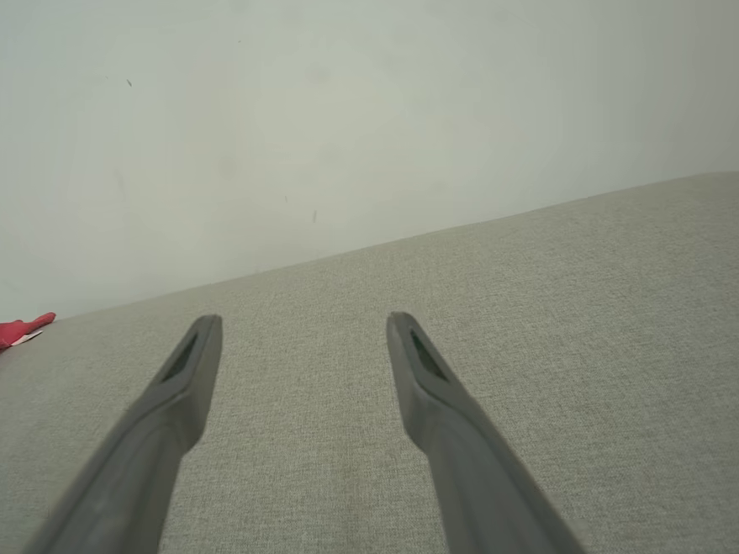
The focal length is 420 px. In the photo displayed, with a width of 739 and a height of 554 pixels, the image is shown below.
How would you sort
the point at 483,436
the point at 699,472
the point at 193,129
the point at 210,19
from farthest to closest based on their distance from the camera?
the point at 193,129, the point at 210,19, the point at 699,472, the point at 483,436

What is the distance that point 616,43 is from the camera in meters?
0.528

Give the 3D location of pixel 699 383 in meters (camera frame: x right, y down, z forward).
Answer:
(0.164, 0.053, 0.215)

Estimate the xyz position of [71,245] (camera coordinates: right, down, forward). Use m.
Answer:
(-0.502, -0.056, 0.644)

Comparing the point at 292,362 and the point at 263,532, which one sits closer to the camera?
the point at 263,532

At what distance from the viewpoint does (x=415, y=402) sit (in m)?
0.086

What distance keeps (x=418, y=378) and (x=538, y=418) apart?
0.157m

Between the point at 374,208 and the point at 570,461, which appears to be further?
the point at 374,208

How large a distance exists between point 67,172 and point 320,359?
0.569m

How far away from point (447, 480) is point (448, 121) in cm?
55.3

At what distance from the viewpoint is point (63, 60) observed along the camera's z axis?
52.8cm

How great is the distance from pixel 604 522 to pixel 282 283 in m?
0.328

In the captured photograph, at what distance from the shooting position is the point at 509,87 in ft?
1.799

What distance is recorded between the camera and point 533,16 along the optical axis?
1.697 ft

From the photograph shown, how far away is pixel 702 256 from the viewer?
0.308 metres

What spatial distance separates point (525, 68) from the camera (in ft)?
1.769

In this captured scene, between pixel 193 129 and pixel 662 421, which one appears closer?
pixel 662 421

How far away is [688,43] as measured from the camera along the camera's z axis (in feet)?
1.729

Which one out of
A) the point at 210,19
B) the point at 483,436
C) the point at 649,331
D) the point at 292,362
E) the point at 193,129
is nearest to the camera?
the point at 483,436

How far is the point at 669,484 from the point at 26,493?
366 millimetres

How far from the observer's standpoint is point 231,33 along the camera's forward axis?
0.521 meters

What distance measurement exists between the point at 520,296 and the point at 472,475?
0.258 meters

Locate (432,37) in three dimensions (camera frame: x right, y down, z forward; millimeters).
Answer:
(73, -285, 526)
